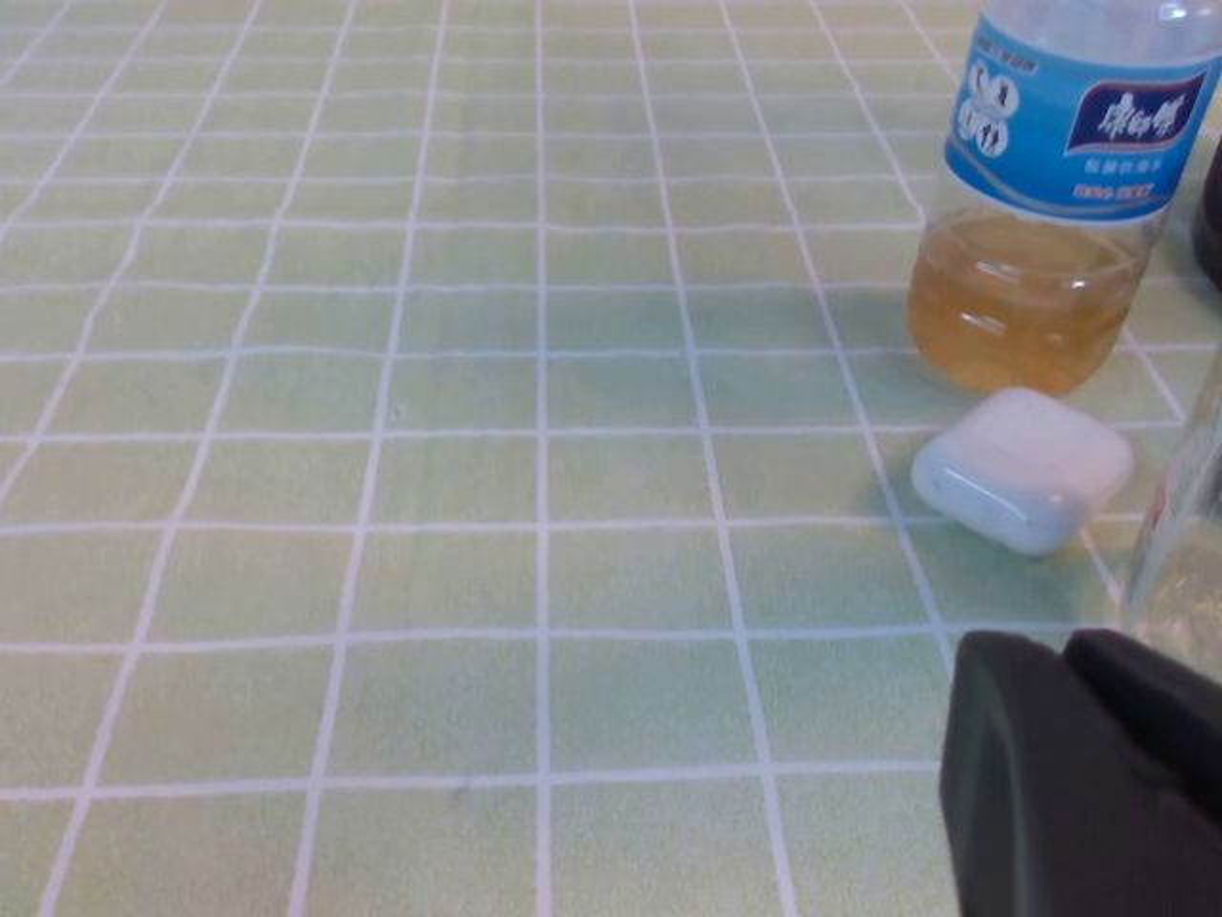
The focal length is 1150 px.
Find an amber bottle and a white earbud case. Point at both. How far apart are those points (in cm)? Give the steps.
Amber bottle: at (1041, 213), depth ≈ 31.1 cm
White earbud case: at (1026, 470), depth ≈ 29.9 cm
Gap across the image ≈ 7.0 cm
Depth gap = 31.1 - 29.9 = 1.2 cm
Total distance = √(gap across the image² + depth gap²) = √(7.0² + 1.2²) = 7.1 cm
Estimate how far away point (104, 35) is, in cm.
55.6
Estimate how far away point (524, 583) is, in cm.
29.3
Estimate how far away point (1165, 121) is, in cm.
29.1
